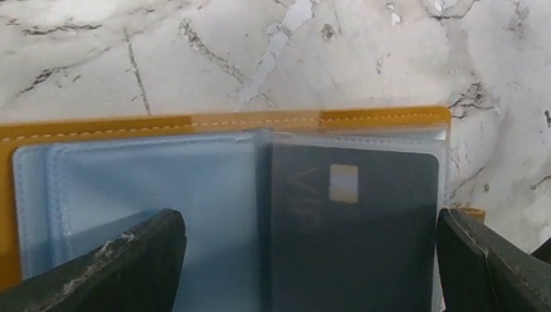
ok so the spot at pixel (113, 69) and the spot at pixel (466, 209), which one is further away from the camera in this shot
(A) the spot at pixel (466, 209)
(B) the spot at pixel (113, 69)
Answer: A
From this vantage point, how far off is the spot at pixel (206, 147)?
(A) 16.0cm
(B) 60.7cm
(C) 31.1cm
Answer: A
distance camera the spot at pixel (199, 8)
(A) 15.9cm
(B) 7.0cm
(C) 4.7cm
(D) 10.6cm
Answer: A
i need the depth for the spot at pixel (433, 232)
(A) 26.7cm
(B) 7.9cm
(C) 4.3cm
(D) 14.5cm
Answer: D
